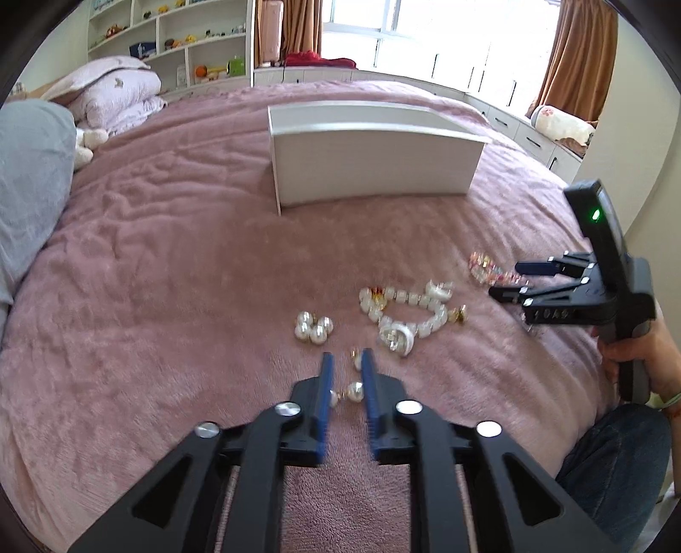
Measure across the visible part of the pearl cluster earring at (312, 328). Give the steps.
Actual size ≈ 2.5 cm
Edge pixels: (296, 324), (330, 333)
Size in pixels = √((330 − 296)² + (333 − 324)²) = 35 px
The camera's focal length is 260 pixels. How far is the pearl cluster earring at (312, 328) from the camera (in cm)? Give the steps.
Depth = focal length × actual size ÷ size in pixels = 260 × 2.5 ÷ 35 = 18.6 cm
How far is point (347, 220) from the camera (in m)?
0.275
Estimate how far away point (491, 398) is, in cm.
14.4
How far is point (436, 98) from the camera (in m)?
0.731
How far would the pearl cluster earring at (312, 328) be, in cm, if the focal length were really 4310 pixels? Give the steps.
Depth = focal length × actual size ÷ size in pixels = 4310 × 2.5 ÷ 35 = 307.9 cm
